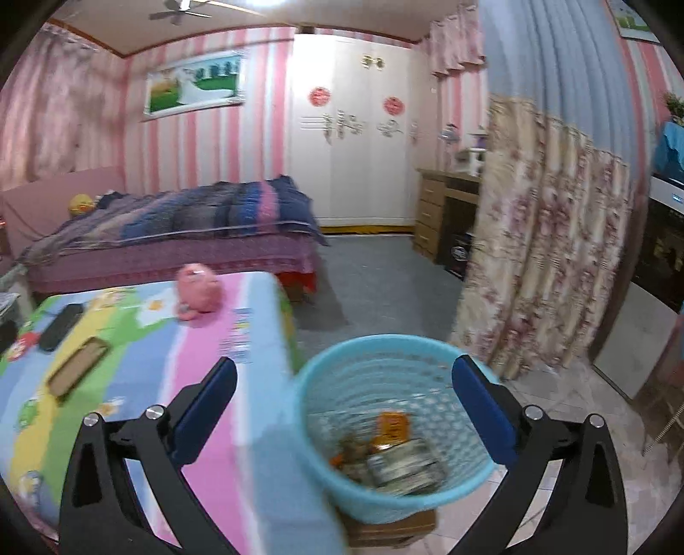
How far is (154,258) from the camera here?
3.370ft

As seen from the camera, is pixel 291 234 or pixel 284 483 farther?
pixel 291 234

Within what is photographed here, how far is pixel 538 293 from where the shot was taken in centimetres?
66.1

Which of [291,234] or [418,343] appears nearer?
[418,343]

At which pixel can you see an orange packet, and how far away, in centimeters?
(391,422), 40.2 centimeters

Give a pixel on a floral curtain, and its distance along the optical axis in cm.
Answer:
[543, 238], 57.6 cm

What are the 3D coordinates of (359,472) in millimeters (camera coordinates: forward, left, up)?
(349, -27, -318)

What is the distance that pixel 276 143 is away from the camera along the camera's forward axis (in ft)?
8.80

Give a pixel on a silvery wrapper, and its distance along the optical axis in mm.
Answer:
(404,467), 348 mm

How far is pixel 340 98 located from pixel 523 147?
7.291ft

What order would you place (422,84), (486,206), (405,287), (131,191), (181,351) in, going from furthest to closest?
(131,191) > (422,84) > (405,287) > (486,206) > (181,351)

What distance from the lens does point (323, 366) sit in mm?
324

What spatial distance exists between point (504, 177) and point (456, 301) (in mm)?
1076

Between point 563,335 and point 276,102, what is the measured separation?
3271 millimetres

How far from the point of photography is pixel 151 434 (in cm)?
5.0

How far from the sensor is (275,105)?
2.47 m

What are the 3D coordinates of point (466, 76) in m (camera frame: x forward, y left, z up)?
(1.808, -1.223, 2.023)

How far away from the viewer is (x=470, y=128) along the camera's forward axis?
1989 millimetres

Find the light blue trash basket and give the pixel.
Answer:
(470, 431)

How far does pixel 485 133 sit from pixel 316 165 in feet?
5.06

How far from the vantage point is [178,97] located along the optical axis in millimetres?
2075
